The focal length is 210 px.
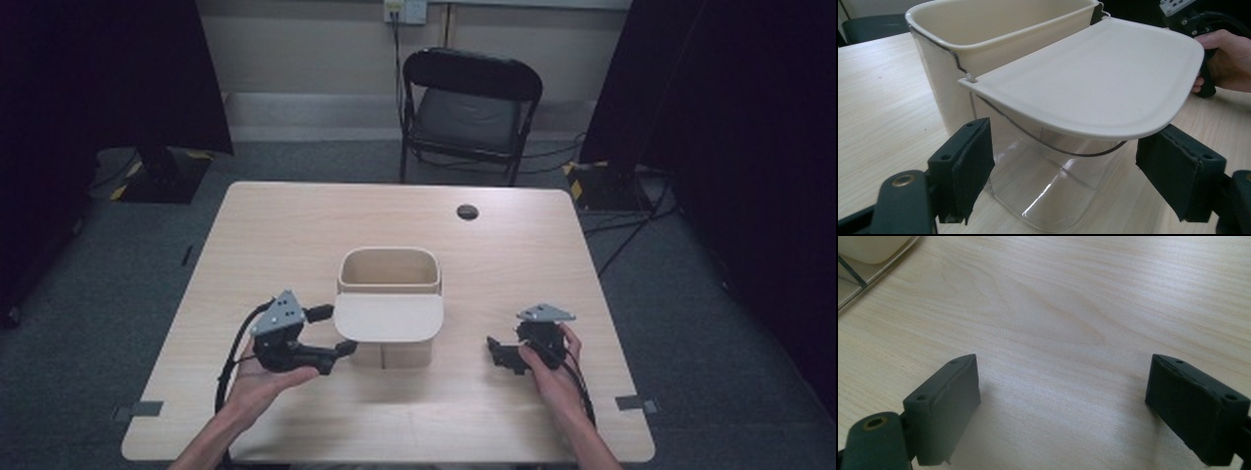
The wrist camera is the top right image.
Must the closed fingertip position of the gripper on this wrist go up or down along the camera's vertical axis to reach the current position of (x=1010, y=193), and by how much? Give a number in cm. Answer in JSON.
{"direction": "down", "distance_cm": 6.2}

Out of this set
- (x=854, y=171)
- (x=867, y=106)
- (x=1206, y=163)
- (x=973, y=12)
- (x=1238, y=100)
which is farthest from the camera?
(x=1238, y=100)

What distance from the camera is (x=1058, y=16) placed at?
0.219 metres

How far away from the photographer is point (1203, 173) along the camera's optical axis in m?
0.065

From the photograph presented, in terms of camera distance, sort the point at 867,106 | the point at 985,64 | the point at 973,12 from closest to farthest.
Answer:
the point at 985,64, the point at 973,12, the point at 867,106

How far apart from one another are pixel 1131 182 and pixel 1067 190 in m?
0.069

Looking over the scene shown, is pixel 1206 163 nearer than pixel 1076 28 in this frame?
Yes

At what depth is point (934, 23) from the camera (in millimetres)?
148

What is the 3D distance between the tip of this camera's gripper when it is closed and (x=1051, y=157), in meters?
0.119

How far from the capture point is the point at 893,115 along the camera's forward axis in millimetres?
252

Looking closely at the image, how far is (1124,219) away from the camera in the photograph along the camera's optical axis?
18.7 cm

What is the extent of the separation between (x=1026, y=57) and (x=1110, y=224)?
0.511 feet

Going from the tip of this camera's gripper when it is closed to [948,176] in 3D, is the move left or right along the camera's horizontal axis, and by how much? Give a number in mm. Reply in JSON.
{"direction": "left", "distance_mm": 39}

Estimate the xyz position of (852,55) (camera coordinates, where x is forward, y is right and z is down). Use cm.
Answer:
(34.1, -31.1, -9.9)

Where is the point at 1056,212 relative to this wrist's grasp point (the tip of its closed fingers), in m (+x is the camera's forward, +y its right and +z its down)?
(0.072, 0.001, 0.076)

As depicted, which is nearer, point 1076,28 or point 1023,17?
point 1076,28

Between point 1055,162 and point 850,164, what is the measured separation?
198mm

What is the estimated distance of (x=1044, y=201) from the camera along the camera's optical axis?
19.1 cm

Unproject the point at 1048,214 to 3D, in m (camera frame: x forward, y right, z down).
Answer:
(0.183, 0.004, 0.084)

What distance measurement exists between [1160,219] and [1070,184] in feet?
0.279

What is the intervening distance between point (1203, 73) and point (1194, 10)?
3.99 inches

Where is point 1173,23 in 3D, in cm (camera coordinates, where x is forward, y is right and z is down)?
(28.7, 17.6, -12.9)

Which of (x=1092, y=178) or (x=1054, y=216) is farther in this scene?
(x=1092, y=178)

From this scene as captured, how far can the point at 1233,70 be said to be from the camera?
305 mm

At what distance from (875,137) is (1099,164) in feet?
0.800

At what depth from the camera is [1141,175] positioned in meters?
0.223

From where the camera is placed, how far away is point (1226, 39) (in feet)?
0.856
